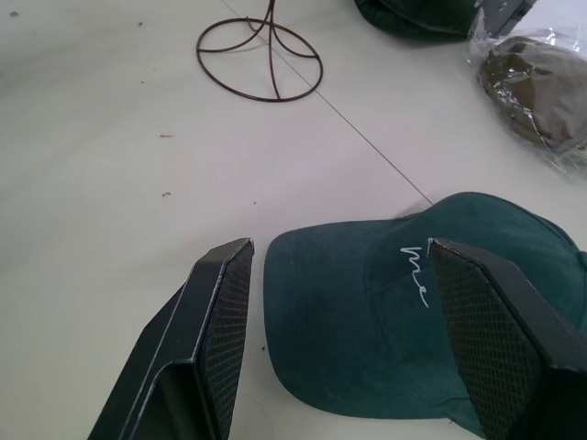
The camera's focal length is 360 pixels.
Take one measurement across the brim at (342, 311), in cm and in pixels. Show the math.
Physical size ≈ 15.2 cm
Opposite edges: (326, 224), (363, 416)
Size in the image = √((363 - 326)² + (416 - 224)²) = 196 px
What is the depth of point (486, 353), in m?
0.073
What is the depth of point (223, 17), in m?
0.475
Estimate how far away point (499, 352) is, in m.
0.068
